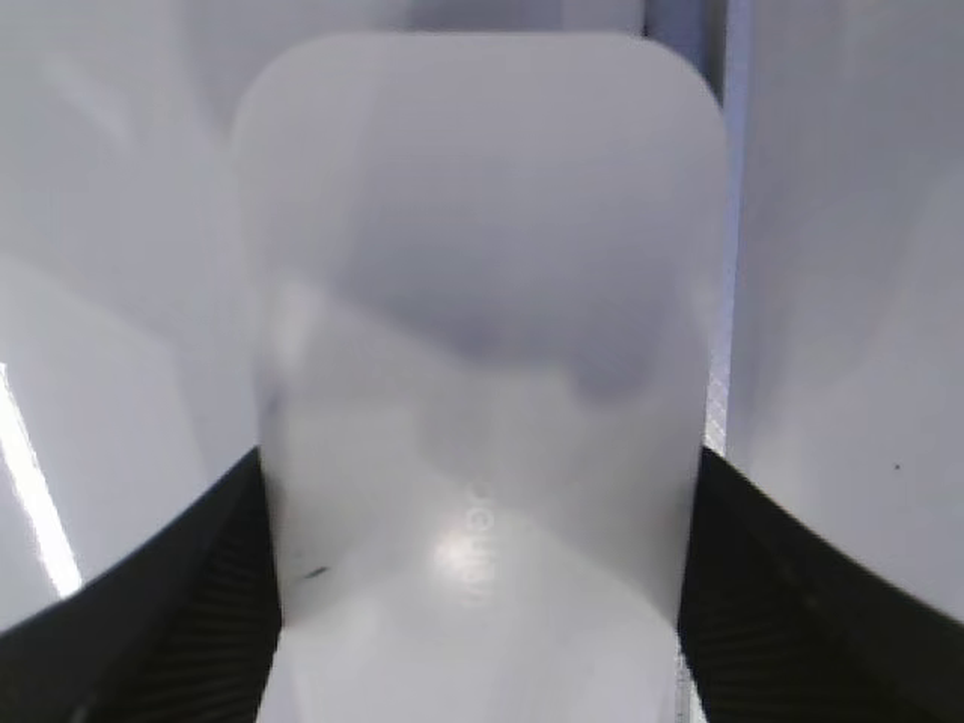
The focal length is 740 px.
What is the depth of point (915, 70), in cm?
14.1
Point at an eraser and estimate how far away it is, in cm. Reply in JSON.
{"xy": [482, 333], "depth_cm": 9.5}
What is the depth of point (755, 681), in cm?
8.6
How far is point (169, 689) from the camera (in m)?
0.07
